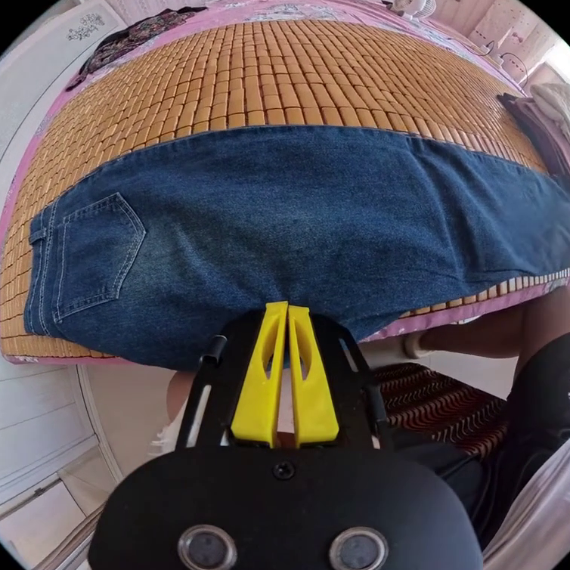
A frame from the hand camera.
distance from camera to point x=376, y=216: 16.9 centimetres.
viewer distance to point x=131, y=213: 17.6 centimetres.
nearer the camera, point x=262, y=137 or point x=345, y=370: Point x=345, y=370.
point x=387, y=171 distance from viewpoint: 18.2 centimetres.
